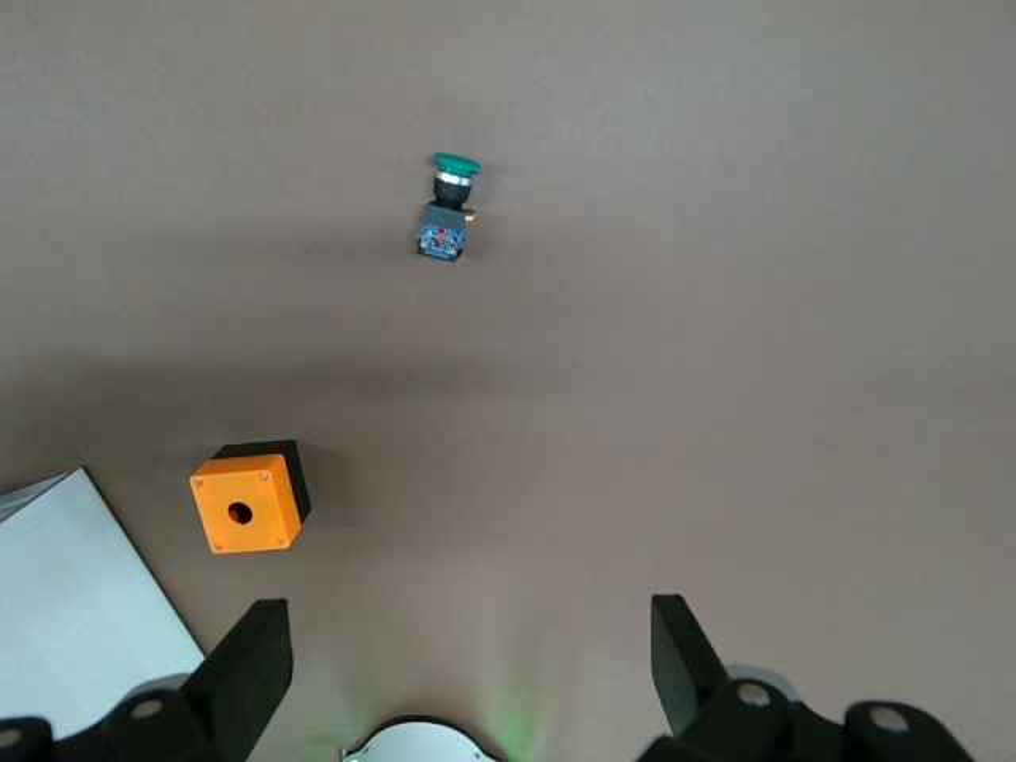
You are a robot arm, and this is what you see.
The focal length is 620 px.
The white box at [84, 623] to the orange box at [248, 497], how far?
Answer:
18.4 cm
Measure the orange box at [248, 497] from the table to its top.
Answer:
6.4 cm
